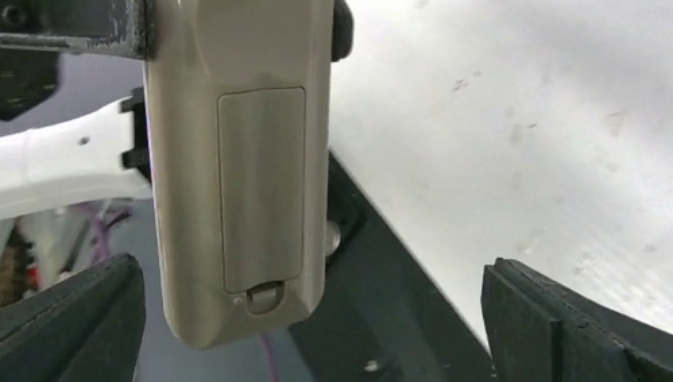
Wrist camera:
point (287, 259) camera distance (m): 0.163
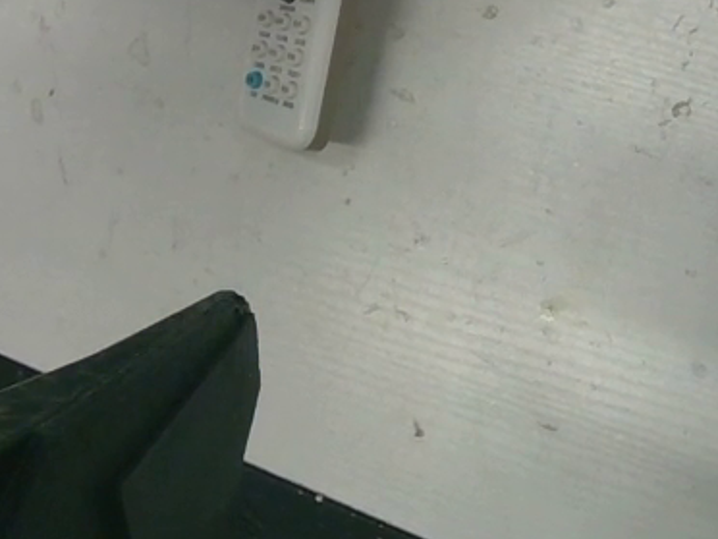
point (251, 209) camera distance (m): 0.346
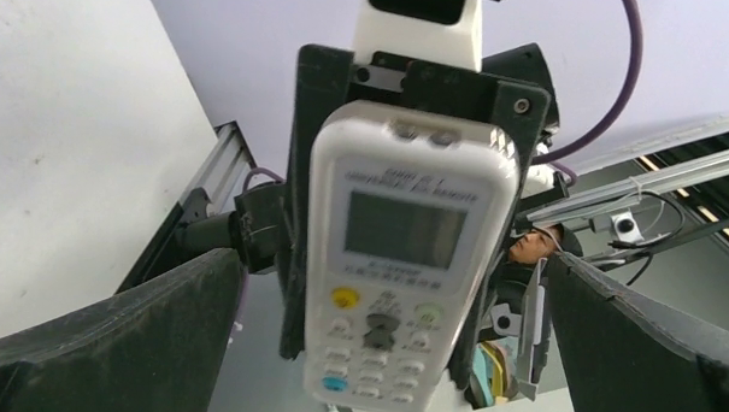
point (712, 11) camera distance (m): 0.784
